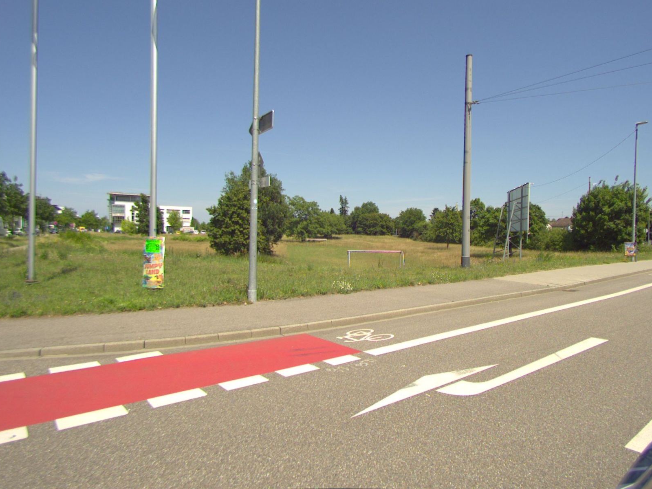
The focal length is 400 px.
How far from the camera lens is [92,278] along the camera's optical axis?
13642 mm

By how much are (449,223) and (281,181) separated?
34950 mm

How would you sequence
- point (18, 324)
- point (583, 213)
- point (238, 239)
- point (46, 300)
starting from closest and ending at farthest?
point (18, 324) → point (46, 300) → point (238, 239) → point (583, 213)

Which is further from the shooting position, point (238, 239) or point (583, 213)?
point (583, 213)

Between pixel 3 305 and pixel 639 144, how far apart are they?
32.5 meters

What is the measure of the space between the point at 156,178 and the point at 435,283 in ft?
28.0

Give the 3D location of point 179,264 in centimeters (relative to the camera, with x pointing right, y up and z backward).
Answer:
(-653, -85, -1830)

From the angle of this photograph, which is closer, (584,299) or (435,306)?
(435,306)

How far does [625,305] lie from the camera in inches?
373

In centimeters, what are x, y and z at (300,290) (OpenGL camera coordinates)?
(-61, -109, -990)

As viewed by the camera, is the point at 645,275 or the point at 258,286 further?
the point at 645,275

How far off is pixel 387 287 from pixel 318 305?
11.5ft

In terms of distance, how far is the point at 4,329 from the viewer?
6.61 metres

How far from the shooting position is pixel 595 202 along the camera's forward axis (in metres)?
59.9

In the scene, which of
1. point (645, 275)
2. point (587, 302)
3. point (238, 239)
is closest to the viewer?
point (587, 302)

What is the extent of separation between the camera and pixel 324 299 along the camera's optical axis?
30.6 feet

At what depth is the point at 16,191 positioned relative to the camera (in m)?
40.5

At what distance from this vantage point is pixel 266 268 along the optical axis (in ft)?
57.7

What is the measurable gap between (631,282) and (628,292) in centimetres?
335

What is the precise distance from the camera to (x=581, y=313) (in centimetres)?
832

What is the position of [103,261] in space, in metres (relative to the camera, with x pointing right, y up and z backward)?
(-10.15, -0.76, -18.86)

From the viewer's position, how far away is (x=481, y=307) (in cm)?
914

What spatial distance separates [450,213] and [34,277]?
73031 millimetres
